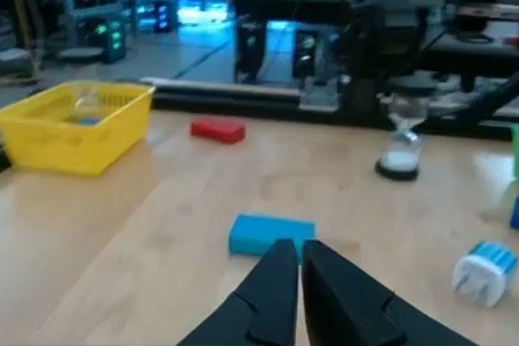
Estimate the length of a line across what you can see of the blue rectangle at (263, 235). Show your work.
True size ≈ 6.1 cm
Edges: (230, 233), (314, 239)
Size in the image = √((314 - 230)² + (239 - 233)²) = 84 px
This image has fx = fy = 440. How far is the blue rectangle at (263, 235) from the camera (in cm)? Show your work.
Distance = focal length · true size / size in the image = 440 · 6.1 / 84 = 32.0 cm
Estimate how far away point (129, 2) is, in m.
4.577
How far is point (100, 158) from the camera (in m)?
0.421
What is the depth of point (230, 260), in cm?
31.6
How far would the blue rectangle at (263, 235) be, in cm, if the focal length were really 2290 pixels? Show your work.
Distance = focal length · true size / size in the image = 2290 · 6.1 / 84 = 166.3 cm
